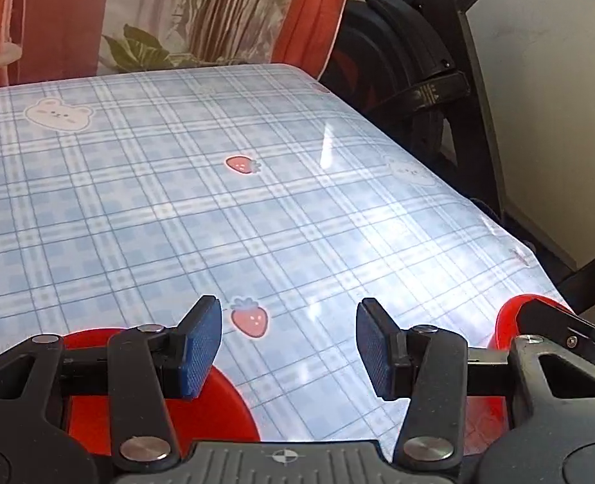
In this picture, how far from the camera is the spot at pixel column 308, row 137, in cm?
47.7 centimetres

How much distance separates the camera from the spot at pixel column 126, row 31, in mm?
580 millimetres

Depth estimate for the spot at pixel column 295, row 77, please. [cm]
57.5 centimetres

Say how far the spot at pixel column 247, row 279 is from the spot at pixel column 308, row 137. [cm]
20.5 centimetres

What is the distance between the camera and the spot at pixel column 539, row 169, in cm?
91.3 centimetres

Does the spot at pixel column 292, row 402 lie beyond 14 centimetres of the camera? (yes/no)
yes

